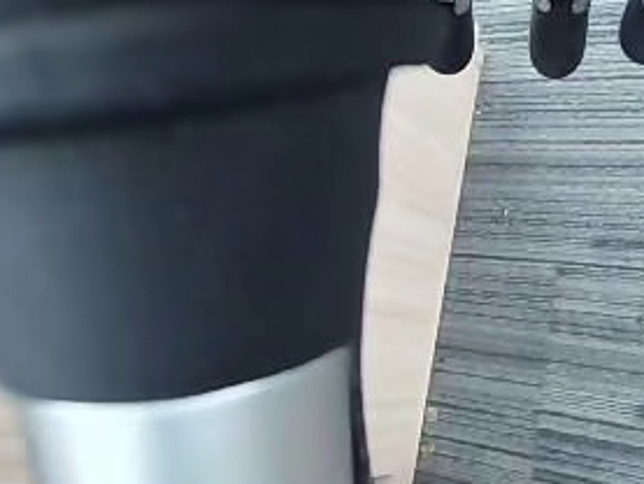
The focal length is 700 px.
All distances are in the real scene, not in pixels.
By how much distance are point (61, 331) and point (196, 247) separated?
1.4cm

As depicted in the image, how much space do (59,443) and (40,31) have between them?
0.035 meters

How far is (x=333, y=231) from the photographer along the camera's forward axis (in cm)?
6.2

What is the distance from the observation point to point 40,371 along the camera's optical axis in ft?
0.205

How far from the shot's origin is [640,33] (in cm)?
17.8

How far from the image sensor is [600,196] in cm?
60.2

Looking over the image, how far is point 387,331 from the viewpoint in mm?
636

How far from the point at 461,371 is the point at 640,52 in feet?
1.648

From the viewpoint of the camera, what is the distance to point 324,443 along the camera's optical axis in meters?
0.066

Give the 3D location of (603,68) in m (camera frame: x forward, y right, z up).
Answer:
(0.622, 0.262, 0.164)

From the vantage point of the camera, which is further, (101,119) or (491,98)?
(491,98)

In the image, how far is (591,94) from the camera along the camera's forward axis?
2.053 ft

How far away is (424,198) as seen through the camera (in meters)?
0.659

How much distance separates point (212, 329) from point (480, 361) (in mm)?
616

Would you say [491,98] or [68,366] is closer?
[68,366]

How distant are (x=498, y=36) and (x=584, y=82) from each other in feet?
0.370

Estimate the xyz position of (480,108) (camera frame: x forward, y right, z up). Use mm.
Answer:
(697, 160, 137)

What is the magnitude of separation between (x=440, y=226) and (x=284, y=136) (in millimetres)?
632

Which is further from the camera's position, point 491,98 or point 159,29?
point 491,98

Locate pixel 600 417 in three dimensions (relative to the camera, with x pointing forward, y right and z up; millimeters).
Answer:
(567, 236, -150)

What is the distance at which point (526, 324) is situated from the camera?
2.045 feet
